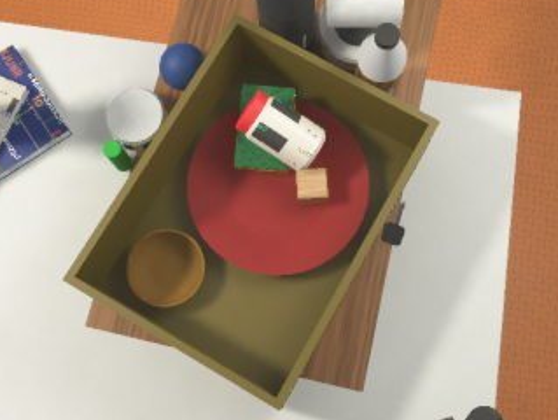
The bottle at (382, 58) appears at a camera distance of 96.2 centimetres.
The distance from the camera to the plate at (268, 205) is 108.8 centimetres.
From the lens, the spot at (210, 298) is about 106.8 centimetres away.
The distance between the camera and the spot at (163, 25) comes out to 201.7 centimetres.
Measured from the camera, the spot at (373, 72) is 98.5 centimetres away.
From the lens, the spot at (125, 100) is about 109.7 centimetres away.
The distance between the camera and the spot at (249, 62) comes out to 113.8 centimetres.
